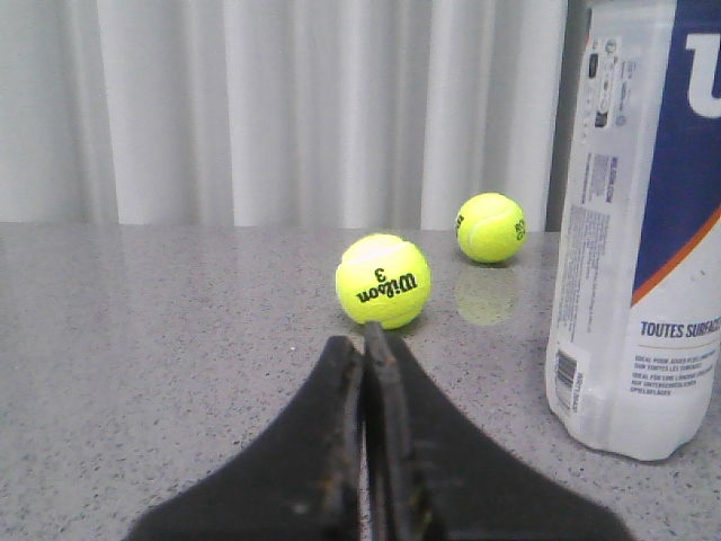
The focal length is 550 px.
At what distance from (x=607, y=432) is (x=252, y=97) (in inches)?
20.32

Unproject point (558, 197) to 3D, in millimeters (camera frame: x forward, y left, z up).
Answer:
(664, -236, 57)

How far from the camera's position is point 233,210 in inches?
26.77

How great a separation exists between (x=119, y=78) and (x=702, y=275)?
0.607m

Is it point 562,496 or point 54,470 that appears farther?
point 54,470

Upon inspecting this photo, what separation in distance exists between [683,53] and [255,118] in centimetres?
51.0

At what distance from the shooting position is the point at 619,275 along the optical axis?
9.33 inches

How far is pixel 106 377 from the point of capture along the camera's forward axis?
0.336 metres

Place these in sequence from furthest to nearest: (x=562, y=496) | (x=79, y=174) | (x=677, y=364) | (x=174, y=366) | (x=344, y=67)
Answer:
(x=79, y=174), (x=344, y=67), (x=174, y=366), (x=677, y=364), (x=562, y=496)

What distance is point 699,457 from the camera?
26.6 cm

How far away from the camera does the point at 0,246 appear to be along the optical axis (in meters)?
0.602

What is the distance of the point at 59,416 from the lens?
298 millimetres

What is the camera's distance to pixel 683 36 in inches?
8.02

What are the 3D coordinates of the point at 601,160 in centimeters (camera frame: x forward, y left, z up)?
(23.4, -10.1, 3.6)

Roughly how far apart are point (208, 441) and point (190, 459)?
14 mm

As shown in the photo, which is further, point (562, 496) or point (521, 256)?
point (521, 256)

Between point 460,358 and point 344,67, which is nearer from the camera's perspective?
point 460,358

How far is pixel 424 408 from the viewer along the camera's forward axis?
8.5 cm

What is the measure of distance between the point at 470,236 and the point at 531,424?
9.89 inches

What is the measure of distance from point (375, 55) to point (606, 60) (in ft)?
1.395

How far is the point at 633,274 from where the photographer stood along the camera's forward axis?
23.4 centimetres

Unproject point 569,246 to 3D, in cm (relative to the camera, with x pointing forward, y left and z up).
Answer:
(25.8, -9.7, 0.0)

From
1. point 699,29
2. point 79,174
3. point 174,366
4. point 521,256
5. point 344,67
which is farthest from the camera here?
point 79,174
